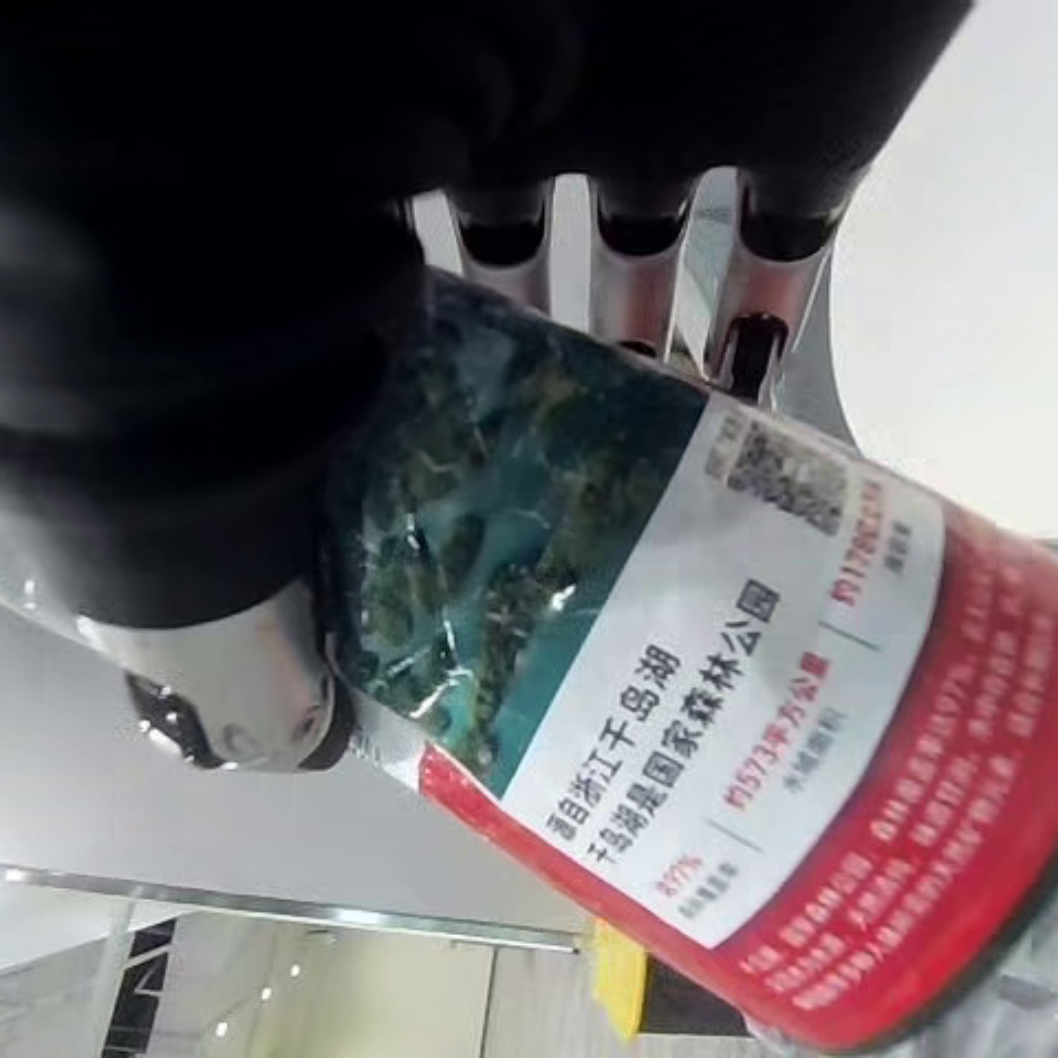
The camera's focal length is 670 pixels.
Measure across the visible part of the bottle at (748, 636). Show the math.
True span ≈ 6.3 cm
Edge pixels: (608, 920), (842, 448)
Apparent span = √((842 − 608)² + (920 − 448)²) = 527 px
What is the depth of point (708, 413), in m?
0.079
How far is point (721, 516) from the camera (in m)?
0.073
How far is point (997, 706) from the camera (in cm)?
6.8
